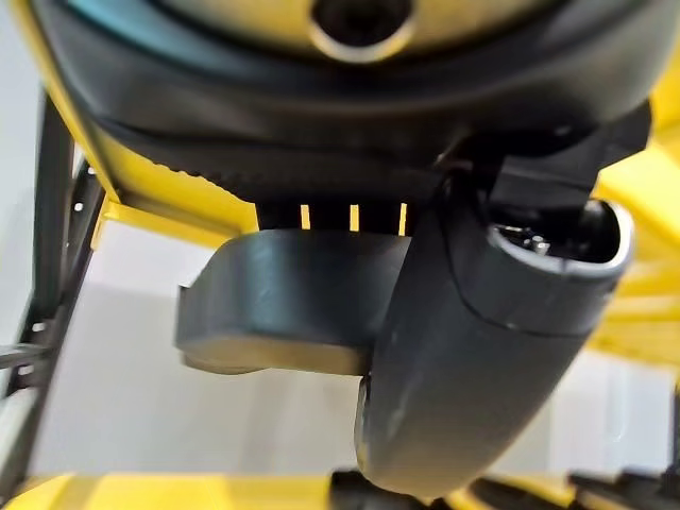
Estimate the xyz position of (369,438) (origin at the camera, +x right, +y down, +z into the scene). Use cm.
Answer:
(0.4, 5.1, 9.5)

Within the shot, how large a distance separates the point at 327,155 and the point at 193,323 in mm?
76

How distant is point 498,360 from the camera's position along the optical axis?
0.07 m

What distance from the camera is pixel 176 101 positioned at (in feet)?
0.17

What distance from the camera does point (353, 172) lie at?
66 mm

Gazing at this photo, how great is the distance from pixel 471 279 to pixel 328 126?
1.58 inches

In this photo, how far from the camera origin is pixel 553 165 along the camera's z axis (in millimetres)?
59

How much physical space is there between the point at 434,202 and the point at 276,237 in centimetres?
5.2

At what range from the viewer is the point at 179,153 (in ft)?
0.21

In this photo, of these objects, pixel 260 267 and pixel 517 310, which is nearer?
pixel 517 310

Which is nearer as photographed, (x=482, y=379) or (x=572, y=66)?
(x=572, y=66)

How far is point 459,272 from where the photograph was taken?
67 mm

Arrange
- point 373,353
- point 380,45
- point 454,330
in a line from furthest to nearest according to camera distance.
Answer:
point 373,353 > point 454,330 > point 380,45

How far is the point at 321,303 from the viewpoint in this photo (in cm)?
9.5

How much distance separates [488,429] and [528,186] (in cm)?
6.2

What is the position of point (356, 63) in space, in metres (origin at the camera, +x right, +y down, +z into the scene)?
(0.000, -0.031, 0.049)

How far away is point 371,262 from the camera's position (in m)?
0.10

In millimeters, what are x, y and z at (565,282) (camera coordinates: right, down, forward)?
(39, 3, 59)

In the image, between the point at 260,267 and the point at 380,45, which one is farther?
the point at 260,267

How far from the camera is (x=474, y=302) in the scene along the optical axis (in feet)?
0.22

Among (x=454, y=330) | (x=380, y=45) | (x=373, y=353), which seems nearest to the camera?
(x=380, y=45)

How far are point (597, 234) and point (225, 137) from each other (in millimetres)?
76

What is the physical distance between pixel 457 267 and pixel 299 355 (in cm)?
5.7
